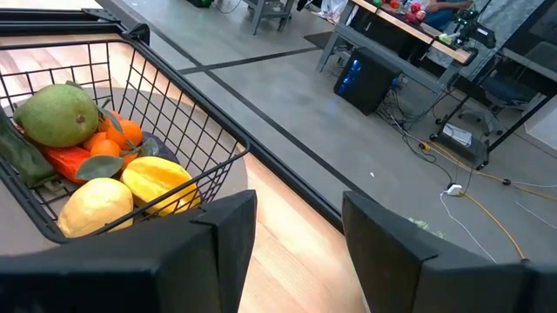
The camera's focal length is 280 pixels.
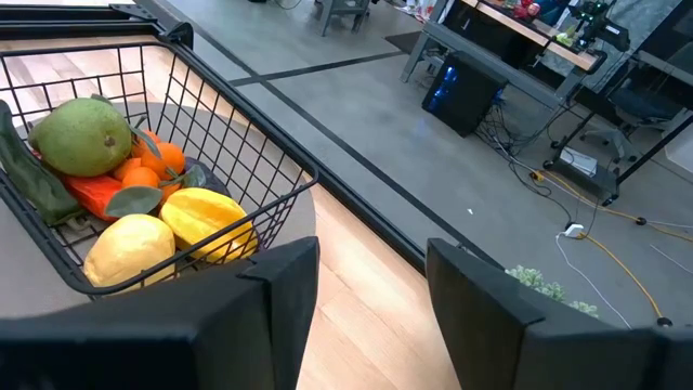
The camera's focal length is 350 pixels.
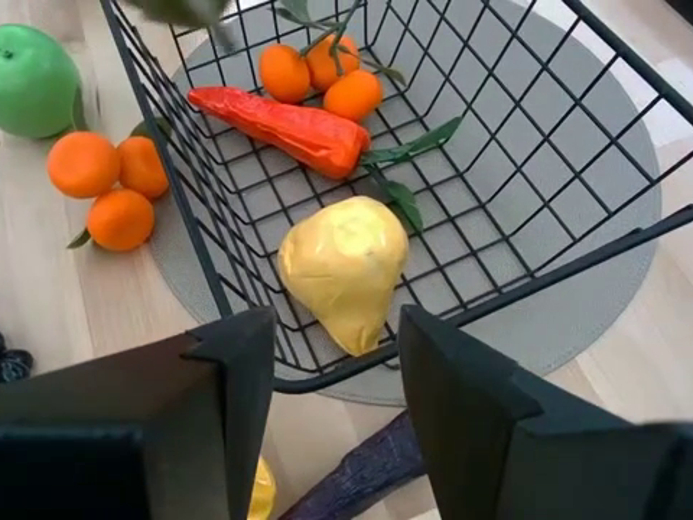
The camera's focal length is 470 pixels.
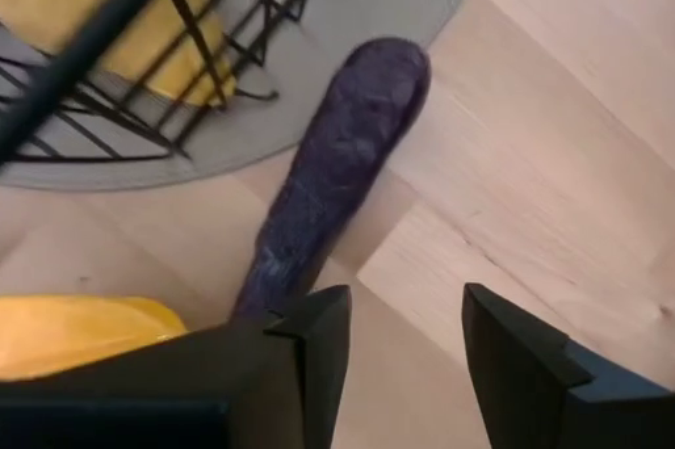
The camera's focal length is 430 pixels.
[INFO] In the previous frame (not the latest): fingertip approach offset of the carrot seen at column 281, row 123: 24.5 cm.
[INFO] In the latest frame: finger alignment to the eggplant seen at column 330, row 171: Left by 2.3 cm, up by 2.2 cm.
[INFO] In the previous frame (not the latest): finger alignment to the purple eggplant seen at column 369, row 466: Right by 3.5 cm, down by 12.6 cm.
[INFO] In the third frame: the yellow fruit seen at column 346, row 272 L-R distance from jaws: Right by 2.3 cm.
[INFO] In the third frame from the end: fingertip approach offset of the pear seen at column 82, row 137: 23.5 cm.
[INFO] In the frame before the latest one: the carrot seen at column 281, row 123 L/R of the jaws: Left.
